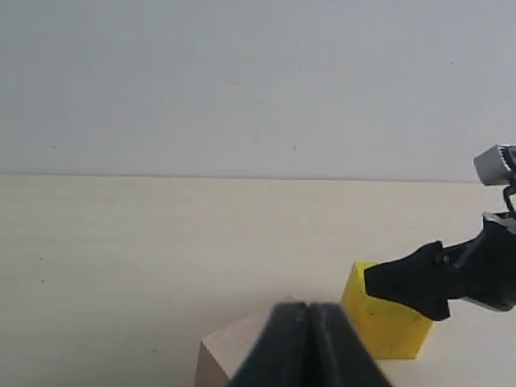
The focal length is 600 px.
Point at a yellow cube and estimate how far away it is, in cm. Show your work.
Pixel: (391, 330)
Endpoints: (347, 282), (417, 354)
Apparent size = sqrt((417 - 347)^2 + (354 - 282)^2) = 100 px
True size: about 9.1 cm
Depth = focal length * true size / apparent size = 600 * 9.1 / 100 = 54.6 cm
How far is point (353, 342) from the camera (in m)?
0.10
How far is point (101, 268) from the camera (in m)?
0.54
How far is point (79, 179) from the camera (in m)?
0.63
